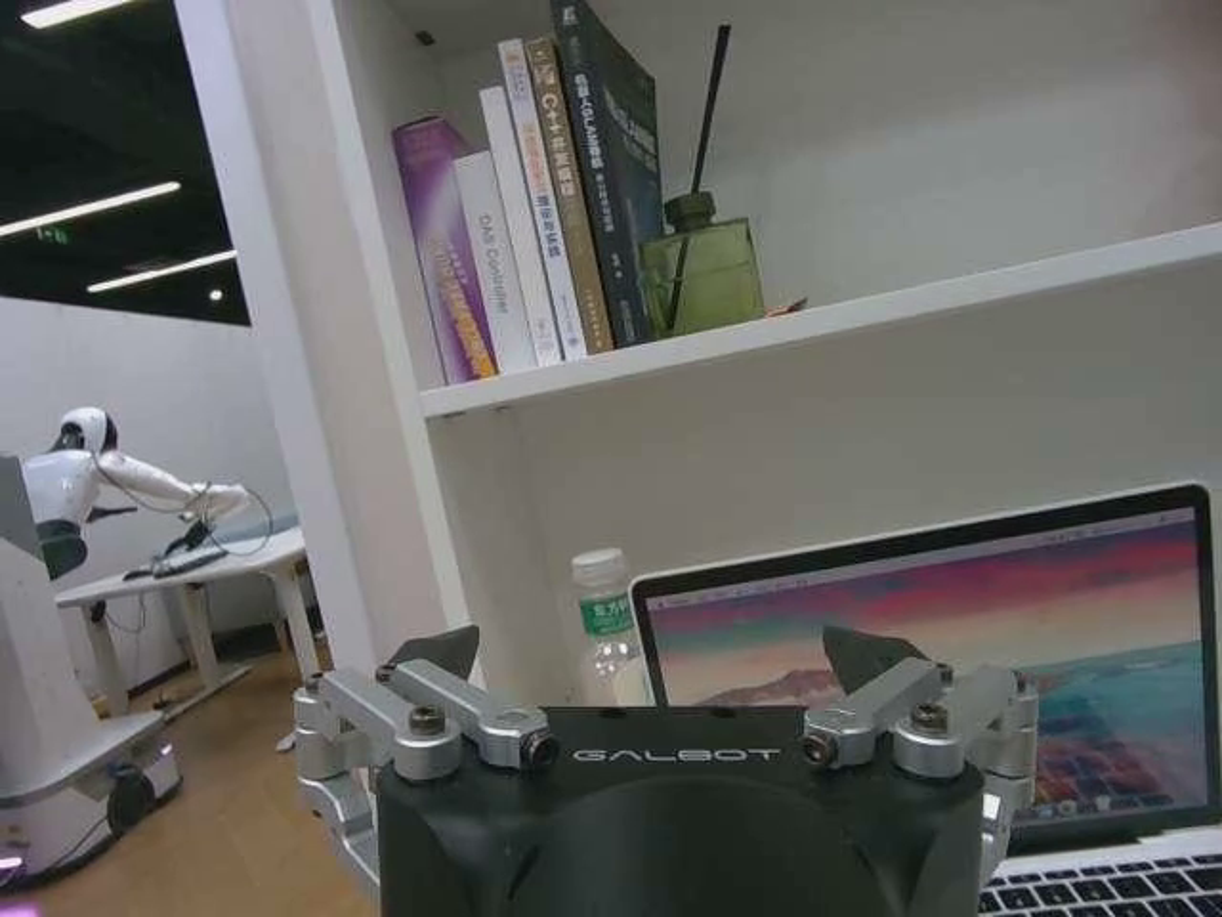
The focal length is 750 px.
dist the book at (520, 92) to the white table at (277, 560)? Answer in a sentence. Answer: It comes to 282.6 cm.
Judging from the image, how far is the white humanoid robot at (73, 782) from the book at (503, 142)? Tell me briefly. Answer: Straight line: 263.6 cm.
